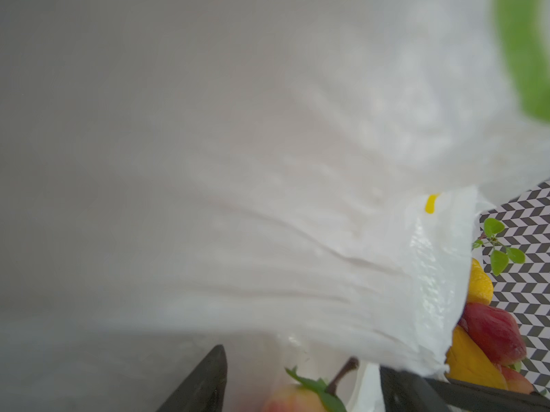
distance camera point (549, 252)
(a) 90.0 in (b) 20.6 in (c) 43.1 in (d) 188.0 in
b
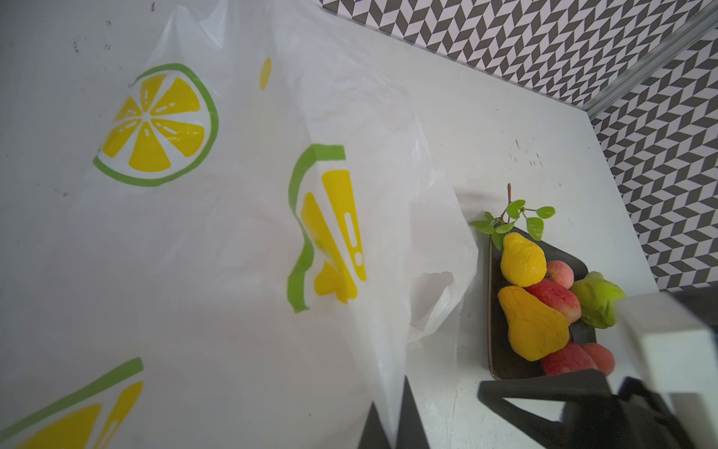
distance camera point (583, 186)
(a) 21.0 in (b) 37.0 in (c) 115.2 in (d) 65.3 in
a
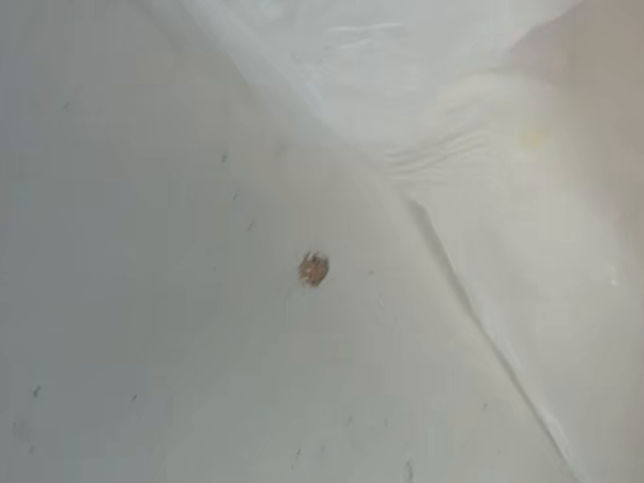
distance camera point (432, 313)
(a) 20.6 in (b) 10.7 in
b
